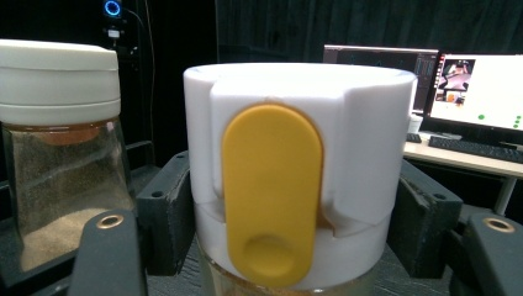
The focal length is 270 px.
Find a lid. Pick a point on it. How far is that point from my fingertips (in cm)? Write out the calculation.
Where the fingertips would meet: at (282, 168), depth ≈ 11.2 cm
Lid: at (58, 77), depth ≈ 13.9 cm
Forward = object depth - fingertip depth = 13.9 - 11.2 = 2.7 cm
Right of the fingertips ≈ -11.5 cm
Down from the fingertips ≈ -4.6 cm
Straight-line distance = √(forward² + right² + down²) = √(2.7² + (-11.5)² + (-4.6)²) = 12.7 cm
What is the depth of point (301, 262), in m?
0.060
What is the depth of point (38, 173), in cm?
14.6
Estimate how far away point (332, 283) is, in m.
0.067
